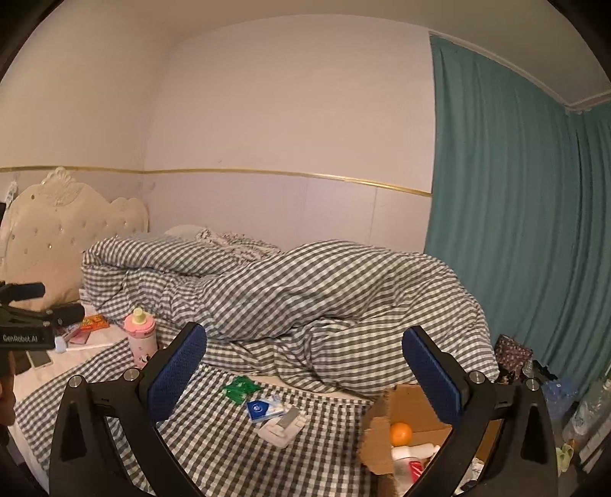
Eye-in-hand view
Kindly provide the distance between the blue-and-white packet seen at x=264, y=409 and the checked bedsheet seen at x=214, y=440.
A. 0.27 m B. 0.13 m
B.
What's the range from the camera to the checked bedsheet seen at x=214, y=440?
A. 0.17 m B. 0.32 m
B.
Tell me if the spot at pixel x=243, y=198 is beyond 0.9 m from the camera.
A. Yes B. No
A.
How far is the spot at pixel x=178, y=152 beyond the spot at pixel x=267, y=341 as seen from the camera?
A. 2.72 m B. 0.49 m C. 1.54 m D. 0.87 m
D.
